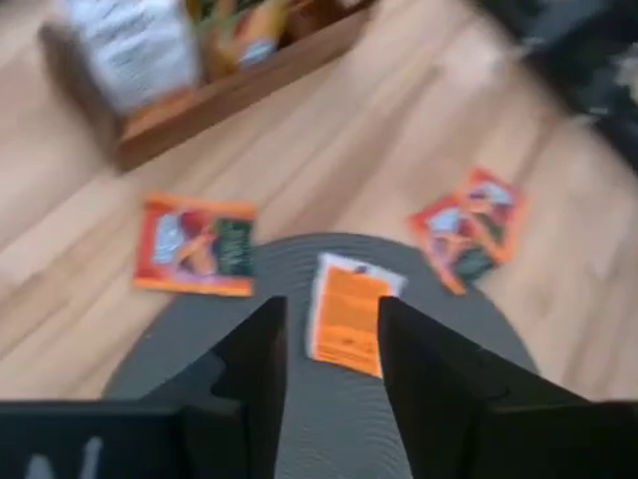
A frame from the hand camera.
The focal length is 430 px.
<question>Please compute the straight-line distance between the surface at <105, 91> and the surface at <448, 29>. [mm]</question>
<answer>Going straight from the surface at <105, 91> to the surface at <448, 29> covers 372 millimeters.</answer>
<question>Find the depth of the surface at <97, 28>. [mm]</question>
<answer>Along the camera's viewing axis, the surface at <97, 28> is 229 millimeters out.</answer>
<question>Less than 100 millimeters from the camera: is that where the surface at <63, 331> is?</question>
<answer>Nope</answer>
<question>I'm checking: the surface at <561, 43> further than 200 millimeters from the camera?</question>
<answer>Yep</answer>
